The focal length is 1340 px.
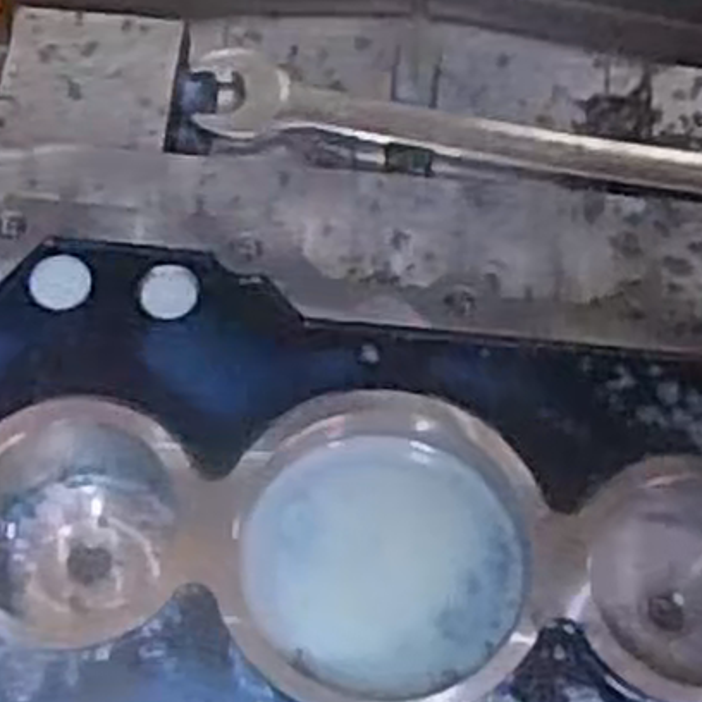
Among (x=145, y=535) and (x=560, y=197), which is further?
(x=560, y=197)

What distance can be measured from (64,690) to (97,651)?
1.6 cm

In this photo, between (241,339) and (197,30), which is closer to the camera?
(241,339)

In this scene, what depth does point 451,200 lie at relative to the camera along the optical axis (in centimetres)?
56.0

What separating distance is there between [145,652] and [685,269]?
0.885 ft

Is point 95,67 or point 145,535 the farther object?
point 95,67

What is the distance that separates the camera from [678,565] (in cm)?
49.2

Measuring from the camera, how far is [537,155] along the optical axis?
60.3cm

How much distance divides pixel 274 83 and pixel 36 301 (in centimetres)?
18.3

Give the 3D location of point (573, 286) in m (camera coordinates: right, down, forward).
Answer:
(0.090, -0.026, 0.543)

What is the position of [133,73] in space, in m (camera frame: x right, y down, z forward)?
(-0.101, -0.130, 0.624)

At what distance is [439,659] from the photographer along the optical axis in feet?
1.49

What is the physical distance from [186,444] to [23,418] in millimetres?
57

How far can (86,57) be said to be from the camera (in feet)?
2.06

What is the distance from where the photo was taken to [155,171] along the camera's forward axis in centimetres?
56.0

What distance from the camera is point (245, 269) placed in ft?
1.62

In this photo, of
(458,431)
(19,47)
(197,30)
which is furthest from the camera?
(197,30)

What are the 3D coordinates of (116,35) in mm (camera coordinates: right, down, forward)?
(-111, -149, 632)

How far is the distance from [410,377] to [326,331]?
0.116 feet

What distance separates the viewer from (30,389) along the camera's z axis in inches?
18.70

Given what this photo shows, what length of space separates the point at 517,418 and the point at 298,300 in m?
0.09

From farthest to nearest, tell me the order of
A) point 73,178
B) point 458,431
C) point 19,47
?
point 19,47
point 73,178
point 458,431

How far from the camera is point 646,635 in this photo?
1.568 feet
